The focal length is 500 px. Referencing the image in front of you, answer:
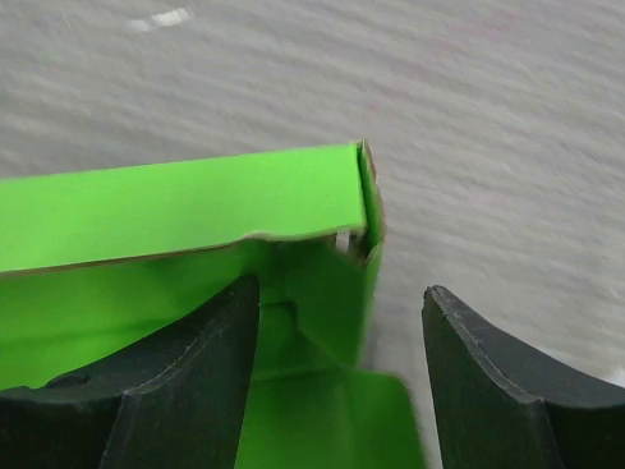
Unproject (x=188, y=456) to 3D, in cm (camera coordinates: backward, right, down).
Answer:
(-8.8, -2.1, 3.9)

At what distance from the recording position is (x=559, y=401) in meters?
0.06

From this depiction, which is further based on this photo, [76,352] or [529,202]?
[529,202]

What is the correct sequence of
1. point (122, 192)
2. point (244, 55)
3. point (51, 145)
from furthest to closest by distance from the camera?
point (244, 55) > point (51, 145) > point (122, 192)

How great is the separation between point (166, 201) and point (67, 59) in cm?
13.3

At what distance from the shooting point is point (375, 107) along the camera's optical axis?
8.13 inches

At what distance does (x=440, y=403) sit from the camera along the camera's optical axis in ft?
0.39

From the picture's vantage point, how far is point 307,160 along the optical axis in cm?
10.5

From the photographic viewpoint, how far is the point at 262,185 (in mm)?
101

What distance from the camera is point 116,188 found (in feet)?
0.32

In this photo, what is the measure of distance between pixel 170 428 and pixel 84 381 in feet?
0.05

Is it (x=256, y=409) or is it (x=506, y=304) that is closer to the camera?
(x=256, y=409)

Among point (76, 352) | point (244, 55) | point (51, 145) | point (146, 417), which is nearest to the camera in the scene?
point (146, 417)

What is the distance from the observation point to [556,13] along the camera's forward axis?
239 mm

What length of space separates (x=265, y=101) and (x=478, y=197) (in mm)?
94

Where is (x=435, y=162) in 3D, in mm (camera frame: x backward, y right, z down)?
(-202, 50, -29)

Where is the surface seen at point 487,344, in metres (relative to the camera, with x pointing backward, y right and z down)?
(-0.094, 0.034, 0.021)

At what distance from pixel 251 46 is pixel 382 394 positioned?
0.15 m

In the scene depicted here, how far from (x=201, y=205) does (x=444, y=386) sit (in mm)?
68

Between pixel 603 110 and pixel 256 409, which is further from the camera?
pixel 603 110

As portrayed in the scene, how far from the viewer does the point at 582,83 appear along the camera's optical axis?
0.743ft

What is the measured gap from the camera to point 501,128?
0.21 meters

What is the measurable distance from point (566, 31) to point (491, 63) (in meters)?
0.05
